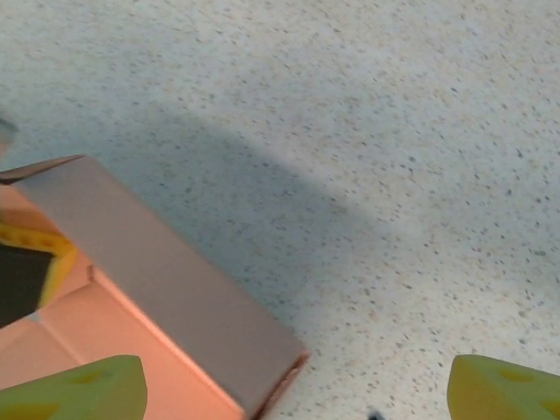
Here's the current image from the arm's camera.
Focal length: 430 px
Pick the farther one: the point at (195, 300) or the point at (468, 297).
the point at (468, 297)
how far away is the point at (0, 6) from the camera in this shot
roughly 429 millimeters
Estimate the distance from the camera to the point at (435, 74).
roughly 343 millimeters
Looking at this photo, what's the depth of the point at (188, 202)?
roughly 332 millimeters
How far away from the viewer does the point at (373, 73) sit?
roughly 350 millimeters
Are the camera and the point at (177, 10) less than 740 millimeters apart?
yep
What distance is there between the point at (435, 74) and the point at (177, 10)?
roughly 237 millimeters
